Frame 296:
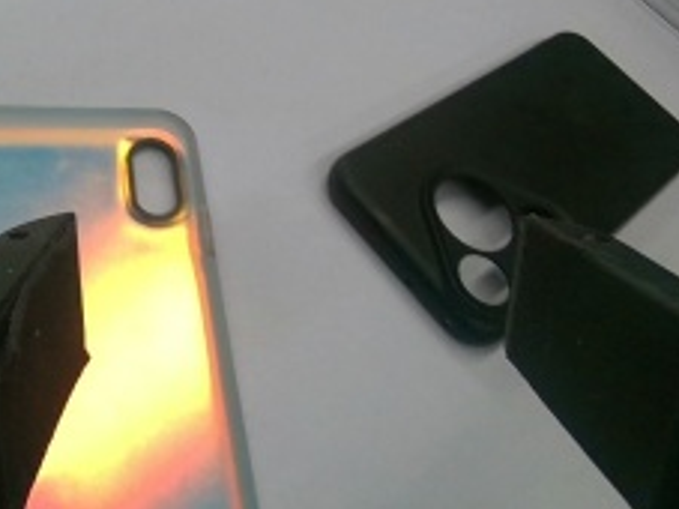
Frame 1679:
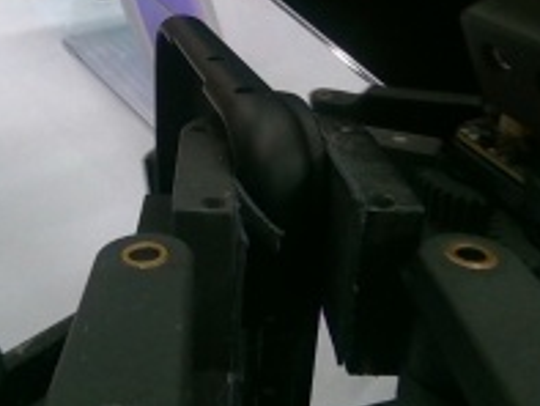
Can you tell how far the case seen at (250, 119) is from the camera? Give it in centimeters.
9.7 cm

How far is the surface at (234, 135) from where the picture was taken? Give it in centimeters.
9.8 cm

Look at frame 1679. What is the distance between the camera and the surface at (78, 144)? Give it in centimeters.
31.6 cm

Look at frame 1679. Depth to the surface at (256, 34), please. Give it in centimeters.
48.7 cm

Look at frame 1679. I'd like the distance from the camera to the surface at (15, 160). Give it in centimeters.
28.9 cm

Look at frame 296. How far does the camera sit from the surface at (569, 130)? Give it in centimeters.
27.1 cm

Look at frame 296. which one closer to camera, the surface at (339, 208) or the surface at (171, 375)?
the surface at (171, 375)

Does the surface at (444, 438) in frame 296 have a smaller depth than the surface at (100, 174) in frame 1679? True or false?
true

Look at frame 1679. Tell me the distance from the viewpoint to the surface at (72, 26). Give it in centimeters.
37.7 cm

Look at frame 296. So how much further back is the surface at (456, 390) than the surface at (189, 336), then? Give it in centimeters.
2.7 cm

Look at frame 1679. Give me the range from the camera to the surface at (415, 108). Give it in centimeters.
18.6 cm

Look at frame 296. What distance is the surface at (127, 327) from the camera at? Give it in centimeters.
17.2 cm

